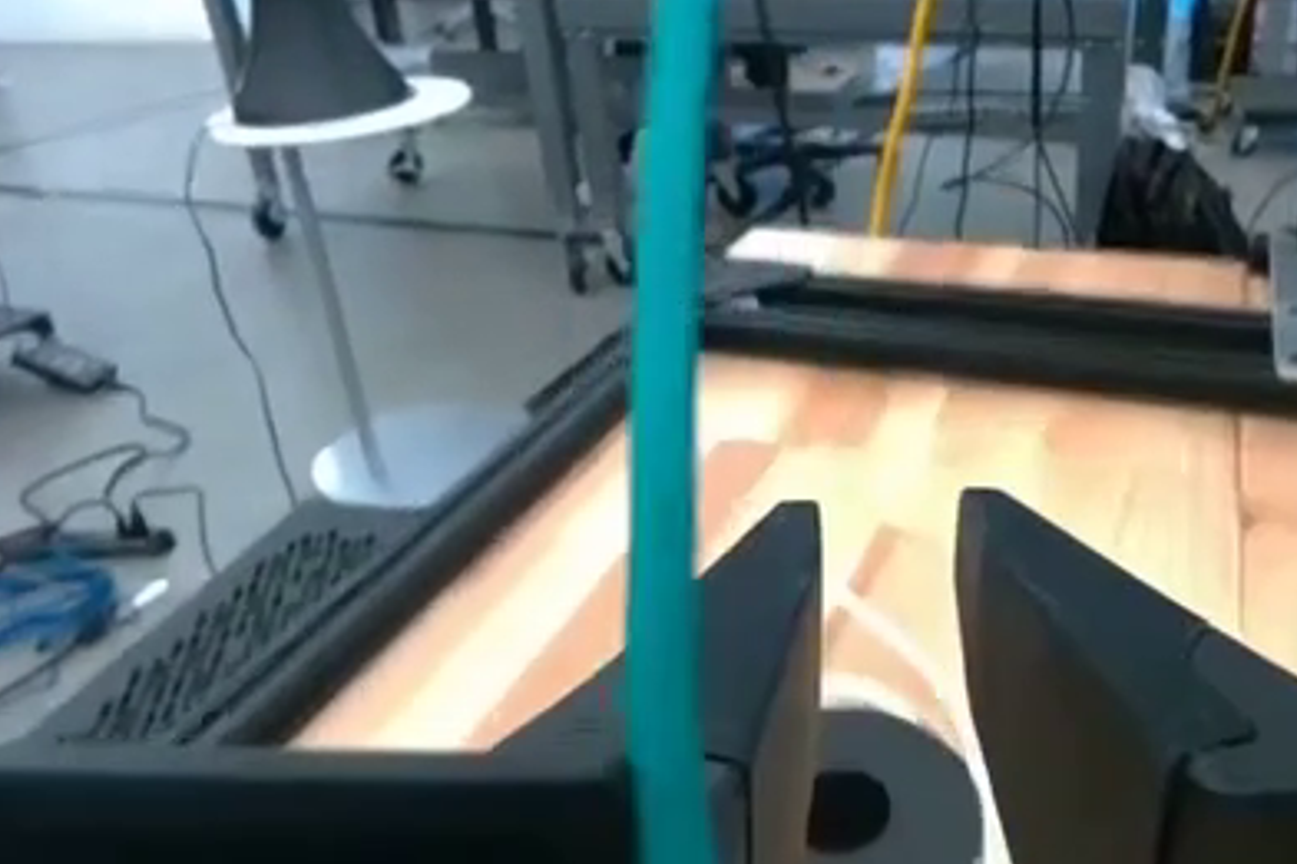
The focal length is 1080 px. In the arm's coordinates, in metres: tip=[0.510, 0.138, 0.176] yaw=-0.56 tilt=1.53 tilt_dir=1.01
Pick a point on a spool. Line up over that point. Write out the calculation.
Spool: pixel (891, 816)
Going straight down, the gripper lands: below the picture
Error right in the picture: about 0.004 m
Error up in the picture: about 0.099 m
Picture right, in the arm's axes = (cos(yaw), sin(yaw)) = (cos(-0.56), sin(-0.56)) = (0.847, -0.531)
Picture up, in the arm's axes = (-sin(yaw), cos(yaw)) = (0.531, 0.847)
Move = error right * picture right + error up * picture up = 0.004 * (0.847, -0.531) + 0.099 * (0.531, 0.847) = (0.056, 0.082) m
New position = tip + move = (0.510, 0.138) + (0.056, 0.082) = (0.566, 0.220) m
Distance to move = sqrt(0.056^2 + 0.082^2) = 0.099 m
Lined up already (within 0.02 m)? 0.099 >= 0.02, so no
